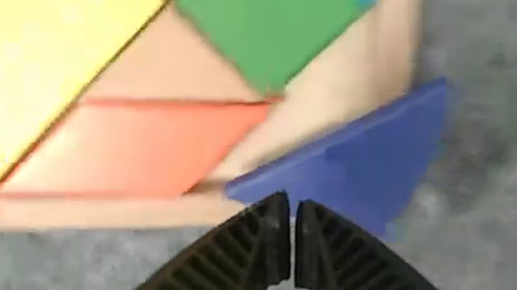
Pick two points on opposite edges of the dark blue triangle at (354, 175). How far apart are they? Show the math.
True size ≈ 3.7 cm
Edges: (332, 132), (384, 235)
Apparent size = √((384 - 332)² + (235 - 132)²) = 115 px
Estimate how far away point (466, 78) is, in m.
0.169
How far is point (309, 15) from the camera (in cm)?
16.1
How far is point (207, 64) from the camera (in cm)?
16.2
